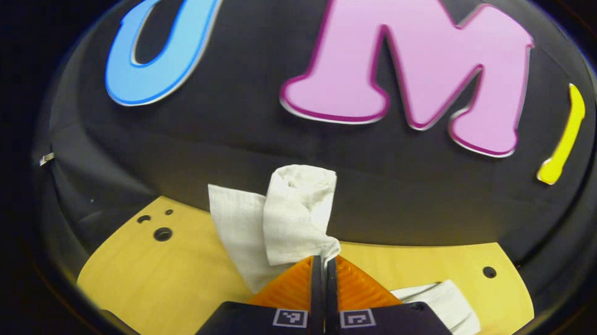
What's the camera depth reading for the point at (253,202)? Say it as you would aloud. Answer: sixteen centimetres
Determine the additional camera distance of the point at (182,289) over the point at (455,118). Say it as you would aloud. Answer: eight centimetres
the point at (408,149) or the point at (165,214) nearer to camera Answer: the point at (408,149)
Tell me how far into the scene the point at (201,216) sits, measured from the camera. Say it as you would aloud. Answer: forty-seven centimetres
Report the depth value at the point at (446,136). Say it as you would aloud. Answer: eighteen centimetres
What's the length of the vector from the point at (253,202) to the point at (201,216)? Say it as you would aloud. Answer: thirty-nine centimetres
